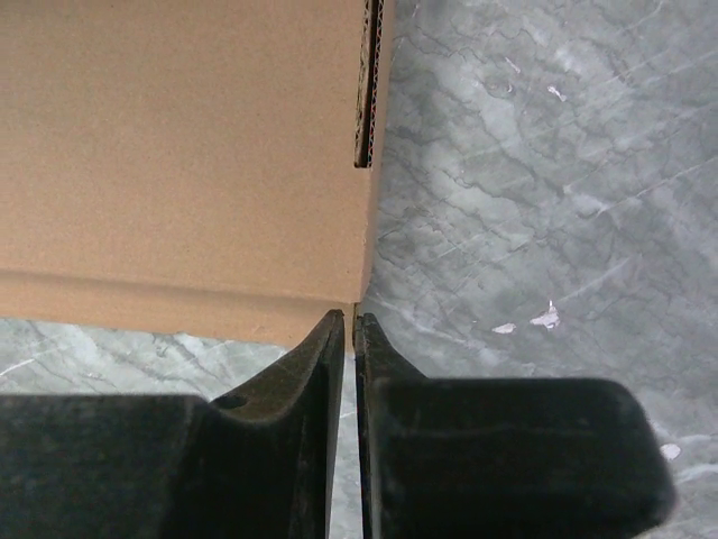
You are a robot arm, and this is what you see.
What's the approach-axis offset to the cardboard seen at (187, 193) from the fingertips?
16 millimeters
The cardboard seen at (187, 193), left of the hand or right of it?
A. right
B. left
B.
